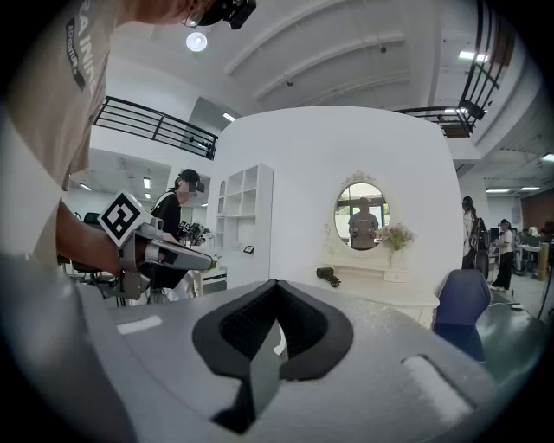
[request] Find the depth of the spot at pixel x=245, y=244. Answer in metres. Answer in a sentence.
[reply] From the viewpoint of this photo, the spot at pixel x=245, y=244 is 1.809 m away.
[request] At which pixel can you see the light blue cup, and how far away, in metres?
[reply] There isn't a light blue cup in this view.
[request] Range to the dressing table at x=381, y=291, in metres? Answer in a sentence.
[reply] The camera sees the dressing table at x=381, y=291 at a depth of 0.579 m.
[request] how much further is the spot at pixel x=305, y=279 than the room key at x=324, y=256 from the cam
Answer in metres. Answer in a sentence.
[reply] There isn't a room key in this view.
